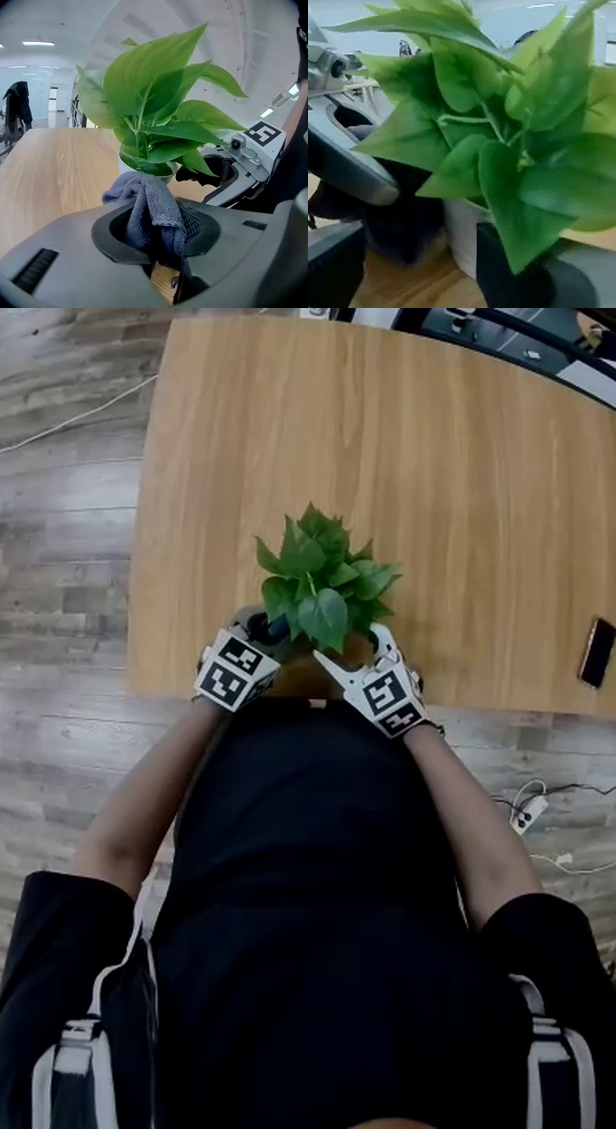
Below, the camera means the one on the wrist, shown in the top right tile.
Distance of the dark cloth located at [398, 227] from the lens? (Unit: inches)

6in

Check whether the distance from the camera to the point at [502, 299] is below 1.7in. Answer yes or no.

no

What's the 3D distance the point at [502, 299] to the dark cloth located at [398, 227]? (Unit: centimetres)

8cm

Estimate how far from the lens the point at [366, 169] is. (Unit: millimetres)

118mm

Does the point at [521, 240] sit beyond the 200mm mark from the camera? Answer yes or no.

no

